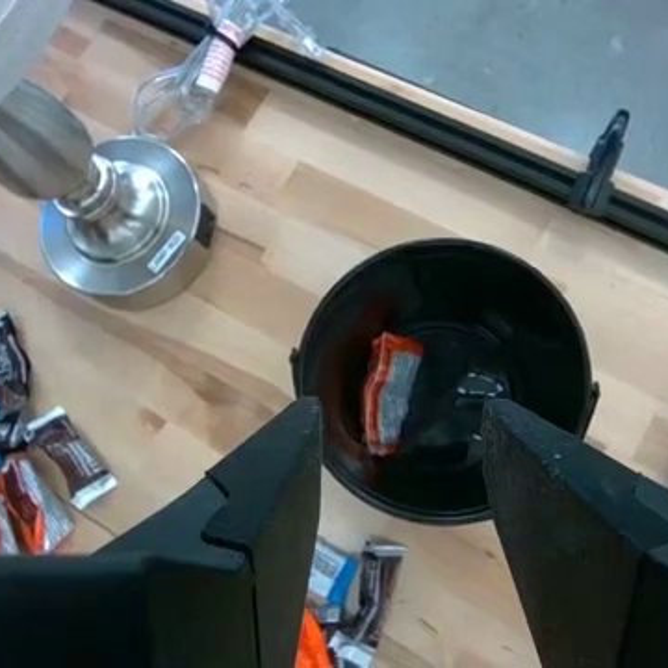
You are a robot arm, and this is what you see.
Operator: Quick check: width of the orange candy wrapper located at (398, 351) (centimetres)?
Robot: 3.2
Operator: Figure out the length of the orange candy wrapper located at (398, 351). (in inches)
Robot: 3.2
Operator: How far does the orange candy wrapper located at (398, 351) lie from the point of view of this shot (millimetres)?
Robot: 407
